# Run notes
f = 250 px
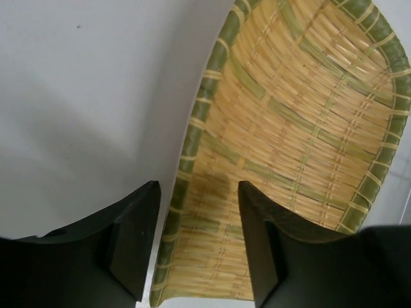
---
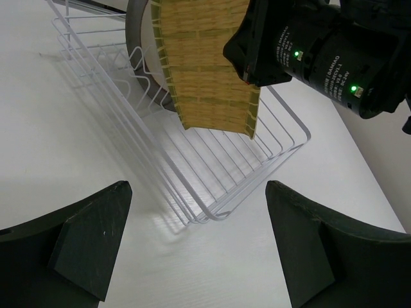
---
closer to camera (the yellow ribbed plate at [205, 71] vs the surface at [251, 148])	The yellow ribbed plate at [205, 71]
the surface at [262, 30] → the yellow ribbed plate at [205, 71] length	13cm
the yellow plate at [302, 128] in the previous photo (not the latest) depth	18cm
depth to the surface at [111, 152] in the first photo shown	14cm
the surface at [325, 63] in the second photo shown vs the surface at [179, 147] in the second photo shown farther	The surface at [179, 147] in the second photo shown
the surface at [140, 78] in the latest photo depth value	46cm
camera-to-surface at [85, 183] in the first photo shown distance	13cm
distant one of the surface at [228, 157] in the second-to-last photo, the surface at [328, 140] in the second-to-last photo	The surface at [328, 140] in the second-to-last photo
